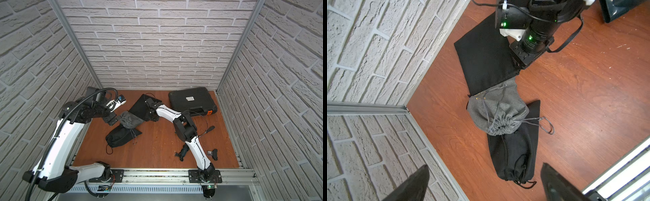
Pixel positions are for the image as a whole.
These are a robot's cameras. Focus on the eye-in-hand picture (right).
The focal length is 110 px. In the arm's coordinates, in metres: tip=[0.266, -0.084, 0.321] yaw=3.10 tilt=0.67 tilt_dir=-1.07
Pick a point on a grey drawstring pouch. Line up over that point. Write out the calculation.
Grey drawstring pouch: pixel (498, 111)
Going straight down, the gripper lands at: (519, 130)
Error right in the picture ~ -0.056 m
Error up in the picture ~ 0.052 m
Picture right, in the arm's axes = (cos(yaw), sin(yaw)) = (cos(3.10), sin(3.10)) = (-0.999, 0.042)
Picture up, in the arm's axes = (-sin(yaw), cos(yaw)) = (-0.042, -0.999)
Move = error right * picture right + error up * picture up = -0.056 * (-0.999, 0.042) + 0.052 * (-0.042, -0.999) = (0.054, -0.054) m
Target = tip + move = (0.266, -0.084) + (0.054, -0.054) = (0.320, -0.138) m
Length of the move = sqrt(0.054**2 + (-0.054)**2) = 0.076 m
Lined up before moving (within 0.02 m)? 0.076 >= 0.02, so no
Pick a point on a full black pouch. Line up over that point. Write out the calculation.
Full black pouch: pixel (514, 156)
Going straight down, the gripper lands at: (519, 130)
Error right in the picture ~ -0.015 m
Error up in the picture ~ -0.068 m
Picture right, in the arm's axes = (cos(yaw), sin(yaw)) = (cos(3.10), sin(3.10)) = (-0.999, 0.042)
Picture up, in the arm's axes = (-sin(yaw), cos(yaw)) = (-0.042, -0.999)
Move = error right * picture right + error up * picture up = -0.015 * (-0.999, 0.042) + (-0.068) * (-0.042, -0.999) = (0.018, 0.067) m
Target = tip + move = (0.266, -0.084) + (0.018, 0.067) = (0.284, -0.017) m
Length of the move = sqrt(0.018**2 + 0.067**2) = 0.069 m
Lined up before moving (within 0.02 m)? 0.069 >= 0.02, so no
